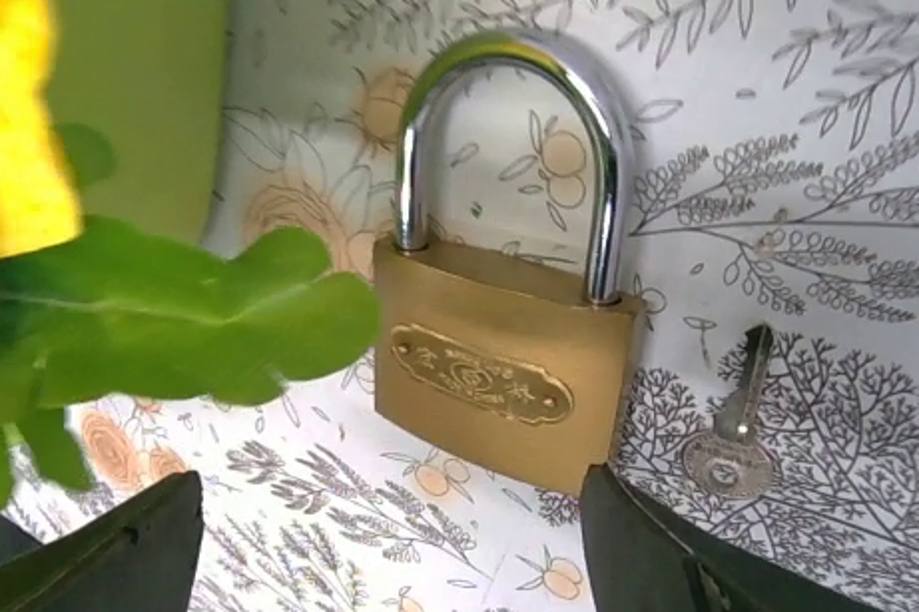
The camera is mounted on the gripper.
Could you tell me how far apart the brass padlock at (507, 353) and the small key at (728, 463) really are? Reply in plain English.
Best guess: 5.5 cm.

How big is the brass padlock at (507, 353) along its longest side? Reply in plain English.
It comes to about 9.8 cm.

